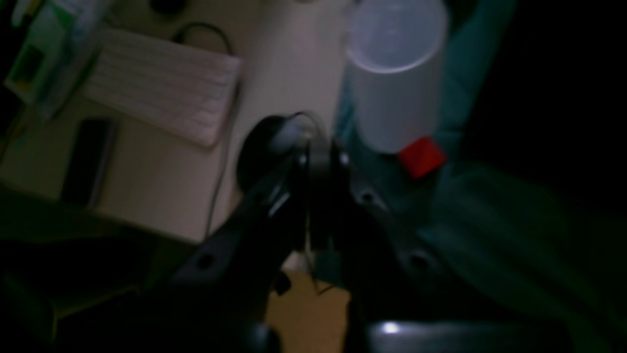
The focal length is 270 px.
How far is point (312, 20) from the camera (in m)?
0.331
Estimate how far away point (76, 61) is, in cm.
45.3
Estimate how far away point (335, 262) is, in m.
0.266
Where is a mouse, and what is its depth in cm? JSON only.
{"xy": [271, 141], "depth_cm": 28.4}
